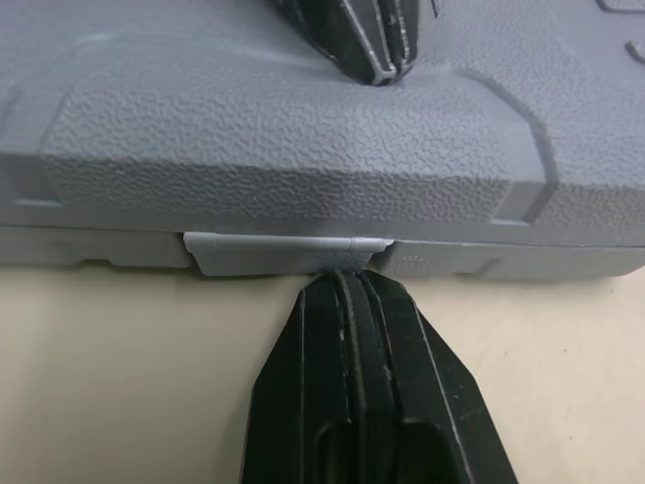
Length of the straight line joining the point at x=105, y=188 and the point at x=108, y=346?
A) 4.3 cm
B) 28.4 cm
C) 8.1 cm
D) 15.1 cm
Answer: A
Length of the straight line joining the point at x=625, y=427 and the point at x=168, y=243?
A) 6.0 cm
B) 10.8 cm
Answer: B
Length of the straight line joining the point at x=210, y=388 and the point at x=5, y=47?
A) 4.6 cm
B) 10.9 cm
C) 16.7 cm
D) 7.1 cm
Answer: D
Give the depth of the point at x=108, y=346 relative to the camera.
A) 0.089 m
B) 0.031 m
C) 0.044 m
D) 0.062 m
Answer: A
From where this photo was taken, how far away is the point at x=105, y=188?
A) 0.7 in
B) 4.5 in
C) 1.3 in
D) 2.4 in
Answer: D
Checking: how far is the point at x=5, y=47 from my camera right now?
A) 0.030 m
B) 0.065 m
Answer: B
